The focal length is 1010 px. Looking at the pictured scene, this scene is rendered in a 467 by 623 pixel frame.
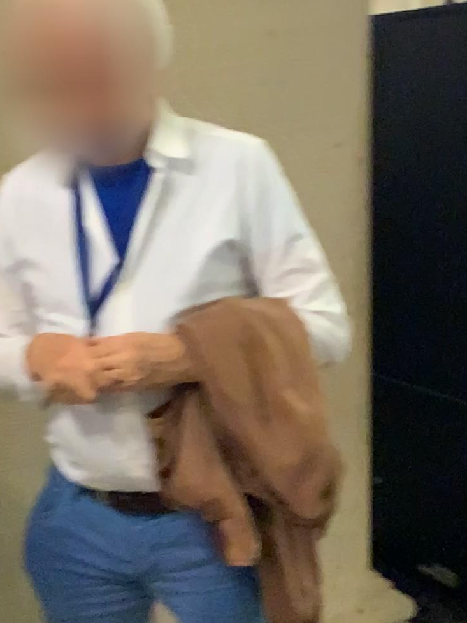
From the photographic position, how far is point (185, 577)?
156 centimetres

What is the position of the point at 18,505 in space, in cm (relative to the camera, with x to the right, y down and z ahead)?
(-44, 40, 210)

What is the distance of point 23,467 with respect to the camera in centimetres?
209

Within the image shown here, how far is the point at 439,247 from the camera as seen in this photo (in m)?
3.02

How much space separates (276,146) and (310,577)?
1.02 meters

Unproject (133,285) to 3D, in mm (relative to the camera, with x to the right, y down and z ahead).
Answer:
(-147, -38, 1500)

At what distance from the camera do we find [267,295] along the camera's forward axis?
1517mm

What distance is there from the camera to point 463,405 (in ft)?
9.88

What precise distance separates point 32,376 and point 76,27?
0.49 m

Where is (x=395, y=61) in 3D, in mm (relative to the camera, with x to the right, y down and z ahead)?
(482, -742, 3005)

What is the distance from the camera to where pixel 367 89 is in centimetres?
246

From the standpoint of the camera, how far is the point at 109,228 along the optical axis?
4.98ft

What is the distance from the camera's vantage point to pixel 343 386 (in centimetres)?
234

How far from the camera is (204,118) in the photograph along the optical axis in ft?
6.81
